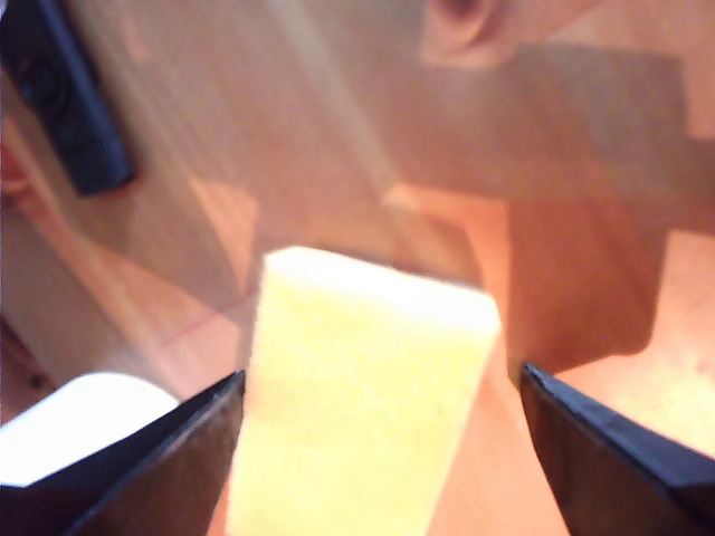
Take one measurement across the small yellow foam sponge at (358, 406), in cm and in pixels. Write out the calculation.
True size ≈ 5.4 cm
Edges: (247, 388), (463, 423)
Apparent size = √((463 − 247)² + (423 − 388)²) = 219 px
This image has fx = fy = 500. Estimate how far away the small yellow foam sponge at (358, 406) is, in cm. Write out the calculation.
Depth = focal length × true size ÷ apparent size = 500 × 5.4 ÷ 219 = 12.3 cm
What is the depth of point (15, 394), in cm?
18.6
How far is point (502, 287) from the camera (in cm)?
12.7
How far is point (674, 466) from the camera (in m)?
0.082
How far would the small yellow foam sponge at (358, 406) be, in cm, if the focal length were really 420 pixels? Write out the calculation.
Depth = focal length × true size ÷ apparent size = 420 × 5.4 ÷ 219 = 10.4 cm
